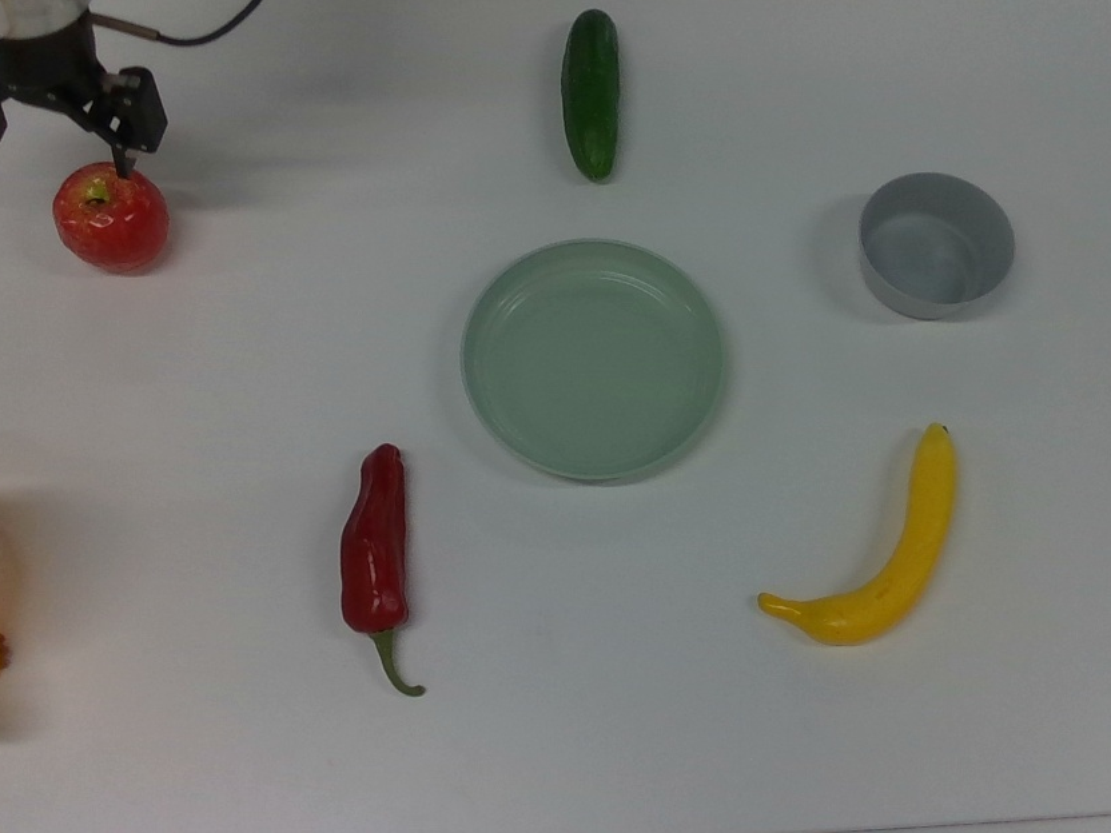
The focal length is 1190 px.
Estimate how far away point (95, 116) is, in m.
0.81
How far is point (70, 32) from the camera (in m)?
0.73
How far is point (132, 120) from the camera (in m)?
0.80
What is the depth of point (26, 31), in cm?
69.7
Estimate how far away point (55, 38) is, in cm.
72.3
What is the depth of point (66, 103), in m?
0.79
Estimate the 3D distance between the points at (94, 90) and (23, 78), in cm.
5.0
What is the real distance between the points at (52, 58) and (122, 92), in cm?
5.5
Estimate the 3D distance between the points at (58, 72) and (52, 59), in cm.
1.4
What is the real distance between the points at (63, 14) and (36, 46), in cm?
3.1
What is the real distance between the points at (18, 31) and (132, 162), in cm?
16.9
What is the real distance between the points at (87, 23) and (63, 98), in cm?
6.2
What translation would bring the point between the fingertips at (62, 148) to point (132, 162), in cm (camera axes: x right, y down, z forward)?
5.5, 1.1, -1.0
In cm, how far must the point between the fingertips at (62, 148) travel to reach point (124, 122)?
6.9
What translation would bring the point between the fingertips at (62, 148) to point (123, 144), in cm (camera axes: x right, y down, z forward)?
6.0, 0.4, -3.7
